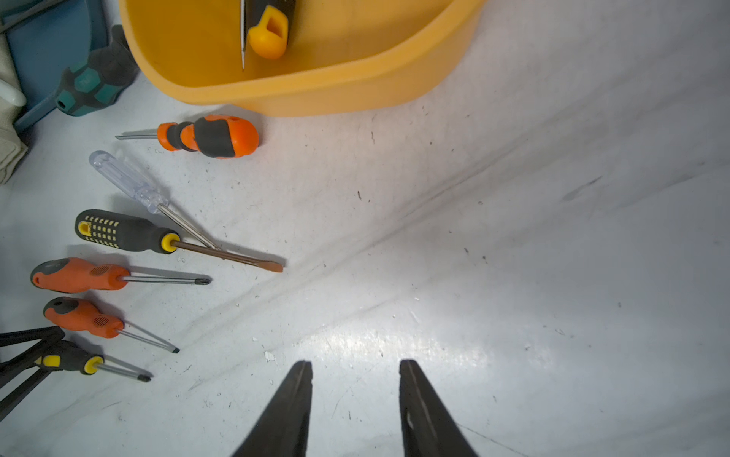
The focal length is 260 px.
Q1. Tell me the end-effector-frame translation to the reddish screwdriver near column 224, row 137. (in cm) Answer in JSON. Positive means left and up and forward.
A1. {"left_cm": 8.0, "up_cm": 6.5, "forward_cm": 9.7}

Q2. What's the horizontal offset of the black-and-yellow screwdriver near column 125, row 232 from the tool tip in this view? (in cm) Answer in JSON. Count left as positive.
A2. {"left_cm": 17.8}

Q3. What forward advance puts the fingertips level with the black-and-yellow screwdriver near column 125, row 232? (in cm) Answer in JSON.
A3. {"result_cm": 11.1}

